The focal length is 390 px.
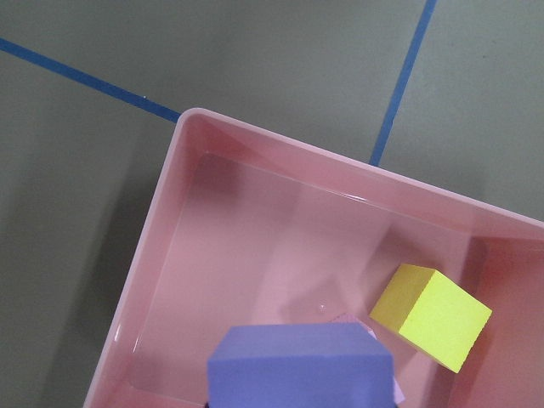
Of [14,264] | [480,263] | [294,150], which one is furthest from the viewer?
[480,263]

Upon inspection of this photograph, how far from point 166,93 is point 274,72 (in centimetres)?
10.4

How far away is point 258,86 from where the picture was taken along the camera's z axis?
0.377 m

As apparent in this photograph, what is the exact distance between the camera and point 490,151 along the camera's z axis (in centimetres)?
40.3

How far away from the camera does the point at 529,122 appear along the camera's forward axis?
41.0 centimetres

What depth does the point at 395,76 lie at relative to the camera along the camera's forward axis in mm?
394

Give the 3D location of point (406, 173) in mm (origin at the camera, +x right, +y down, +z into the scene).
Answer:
(134, -32, 392)

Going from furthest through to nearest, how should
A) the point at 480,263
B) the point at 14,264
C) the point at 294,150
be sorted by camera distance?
1. the point at 480,263
2. the point at 14,264
3. the point at 294,150

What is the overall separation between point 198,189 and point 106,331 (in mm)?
149

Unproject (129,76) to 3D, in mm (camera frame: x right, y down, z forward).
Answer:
(-131, -119, 362)

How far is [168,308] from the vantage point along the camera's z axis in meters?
0.355

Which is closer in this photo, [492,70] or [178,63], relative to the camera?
[178,63]

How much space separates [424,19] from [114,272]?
0.390 m

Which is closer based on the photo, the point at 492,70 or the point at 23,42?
the point at 23,42

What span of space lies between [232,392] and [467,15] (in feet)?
1.444

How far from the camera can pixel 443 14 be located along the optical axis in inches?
15.86

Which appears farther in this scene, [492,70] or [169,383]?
[492,70]

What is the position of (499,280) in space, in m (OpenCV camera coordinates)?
(0.217, 0.072, 0.376)

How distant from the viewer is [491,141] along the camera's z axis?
1.325 feet

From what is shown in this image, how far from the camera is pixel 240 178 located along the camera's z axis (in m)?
0.368

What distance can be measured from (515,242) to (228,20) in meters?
0.339

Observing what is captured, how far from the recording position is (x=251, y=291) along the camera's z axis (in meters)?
0.365

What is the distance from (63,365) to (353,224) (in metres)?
0.290
